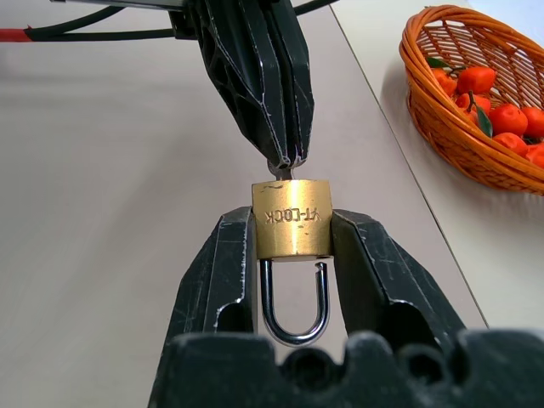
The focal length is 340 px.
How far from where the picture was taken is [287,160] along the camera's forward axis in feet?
0.350

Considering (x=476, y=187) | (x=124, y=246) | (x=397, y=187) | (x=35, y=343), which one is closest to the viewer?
(x=35, y=343)

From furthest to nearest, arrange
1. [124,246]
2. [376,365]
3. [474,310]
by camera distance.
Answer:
[474,310] > [124,246] > [376,365]

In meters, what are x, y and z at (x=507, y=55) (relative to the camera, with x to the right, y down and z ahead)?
(0.311, -0.193, 0.442)

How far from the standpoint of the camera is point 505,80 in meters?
0.443

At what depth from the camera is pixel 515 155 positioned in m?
0.275

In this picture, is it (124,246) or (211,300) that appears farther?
(124,246)

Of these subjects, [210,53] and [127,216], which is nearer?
[210,53]

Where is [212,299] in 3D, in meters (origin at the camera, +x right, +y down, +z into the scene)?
(-0.011, 0.018, 0.063)

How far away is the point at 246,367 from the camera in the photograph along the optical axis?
0.171ft

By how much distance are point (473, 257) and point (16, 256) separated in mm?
338

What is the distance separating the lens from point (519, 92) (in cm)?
44.0

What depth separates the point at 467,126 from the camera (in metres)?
0.282

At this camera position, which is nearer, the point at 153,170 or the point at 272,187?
the point at 272,187

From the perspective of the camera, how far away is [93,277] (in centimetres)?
18.6

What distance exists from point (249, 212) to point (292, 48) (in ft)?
0.194

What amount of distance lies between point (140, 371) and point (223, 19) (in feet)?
0.547

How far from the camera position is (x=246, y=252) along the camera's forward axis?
0.250 feet

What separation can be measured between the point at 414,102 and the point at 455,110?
0.255 ft

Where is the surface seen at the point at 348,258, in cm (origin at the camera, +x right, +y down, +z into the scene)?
(2.0, 1.4, 8.7)

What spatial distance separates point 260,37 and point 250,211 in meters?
0.057

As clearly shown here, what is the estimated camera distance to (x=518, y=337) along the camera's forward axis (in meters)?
0.053

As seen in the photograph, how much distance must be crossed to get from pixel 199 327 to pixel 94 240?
0.531ft
